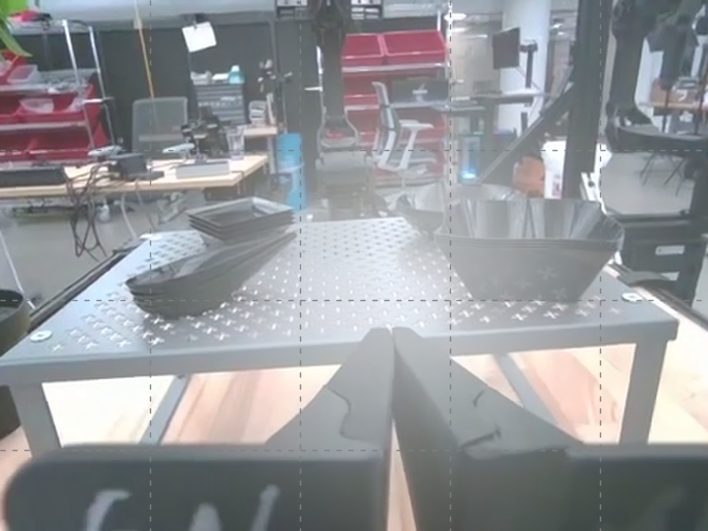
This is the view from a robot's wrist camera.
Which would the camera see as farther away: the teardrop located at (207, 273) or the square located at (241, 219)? That would be the square.
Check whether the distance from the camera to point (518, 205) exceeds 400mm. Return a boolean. False
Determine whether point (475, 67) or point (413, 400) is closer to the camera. Point (413, 400) sits closer.
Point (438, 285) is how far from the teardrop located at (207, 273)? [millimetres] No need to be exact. I get 129mm.
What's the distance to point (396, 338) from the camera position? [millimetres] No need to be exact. Depth: 98mm.
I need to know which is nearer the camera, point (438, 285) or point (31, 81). Going with point (438, 285).
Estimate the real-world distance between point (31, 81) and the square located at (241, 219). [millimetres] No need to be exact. Around 5498mm.
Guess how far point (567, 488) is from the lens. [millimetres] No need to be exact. That's 37mm.
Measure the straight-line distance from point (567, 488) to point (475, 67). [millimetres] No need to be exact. They're about 4687mm apart.
